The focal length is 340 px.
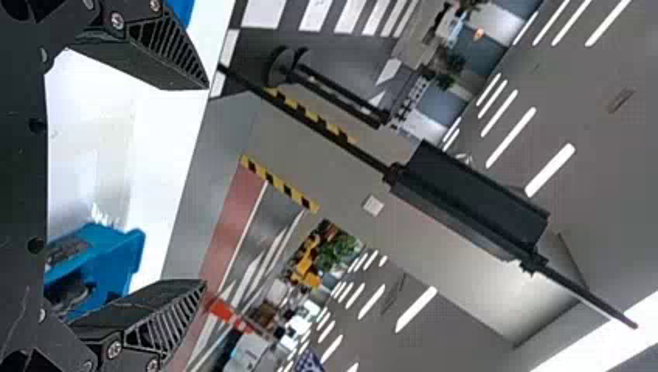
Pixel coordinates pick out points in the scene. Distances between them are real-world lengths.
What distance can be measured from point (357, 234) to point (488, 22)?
11238 mm

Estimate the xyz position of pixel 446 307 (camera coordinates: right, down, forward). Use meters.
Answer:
(1.452, 1.533, 4.159)

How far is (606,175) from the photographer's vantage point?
2873mm

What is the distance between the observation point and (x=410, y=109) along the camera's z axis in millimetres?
12107

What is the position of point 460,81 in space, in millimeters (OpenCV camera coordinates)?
(4616, -3663, 11812)

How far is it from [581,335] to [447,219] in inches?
50.01

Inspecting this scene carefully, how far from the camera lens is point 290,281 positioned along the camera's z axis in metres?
9.351

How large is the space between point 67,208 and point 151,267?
1.224ft

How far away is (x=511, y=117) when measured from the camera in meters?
6.554

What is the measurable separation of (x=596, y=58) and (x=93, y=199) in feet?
19.671

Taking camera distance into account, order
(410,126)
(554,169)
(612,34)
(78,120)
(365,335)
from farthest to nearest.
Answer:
(410,126), (365,335), (612,34), (554,169), (78,120)

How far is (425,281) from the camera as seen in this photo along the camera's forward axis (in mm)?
2661

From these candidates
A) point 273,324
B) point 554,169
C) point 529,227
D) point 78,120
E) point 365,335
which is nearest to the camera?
point 78,120

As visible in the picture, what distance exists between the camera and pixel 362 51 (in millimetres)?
4388

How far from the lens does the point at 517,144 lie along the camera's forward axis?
5.305m

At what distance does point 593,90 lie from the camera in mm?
4062

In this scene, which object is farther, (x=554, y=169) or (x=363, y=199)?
(x=554, y=169)

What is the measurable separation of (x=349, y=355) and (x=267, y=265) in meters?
2.392

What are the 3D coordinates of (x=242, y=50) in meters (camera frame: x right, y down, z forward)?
(-0.519, -0.809, 2.009)

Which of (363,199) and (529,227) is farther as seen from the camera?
(363,199)

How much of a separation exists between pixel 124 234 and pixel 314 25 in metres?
2.569

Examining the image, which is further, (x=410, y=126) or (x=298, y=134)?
(x=410, y=126)

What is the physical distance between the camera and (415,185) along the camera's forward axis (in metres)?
1.632
